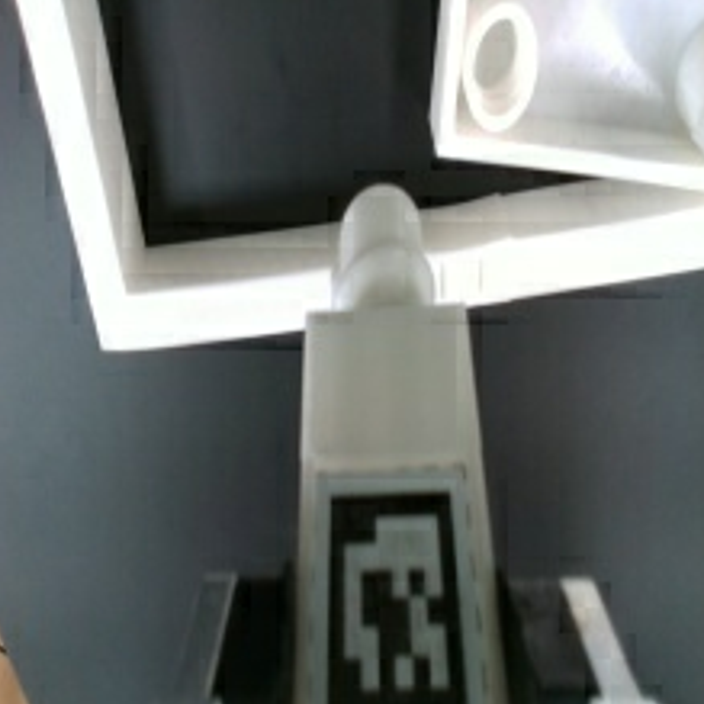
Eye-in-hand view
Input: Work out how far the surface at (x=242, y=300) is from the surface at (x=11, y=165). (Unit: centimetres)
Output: 13.3cm
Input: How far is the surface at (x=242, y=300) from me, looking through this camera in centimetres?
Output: 26.8cm
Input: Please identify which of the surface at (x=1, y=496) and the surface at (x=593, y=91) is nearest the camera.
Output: the surface at (x=593, y=91)
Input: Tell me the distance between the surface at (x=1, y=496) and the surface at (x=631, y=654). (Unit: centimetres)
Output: 47.5cm
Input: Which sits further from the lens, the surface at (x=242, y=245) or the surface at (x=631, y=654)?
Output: the surface at (x=631, y=654)
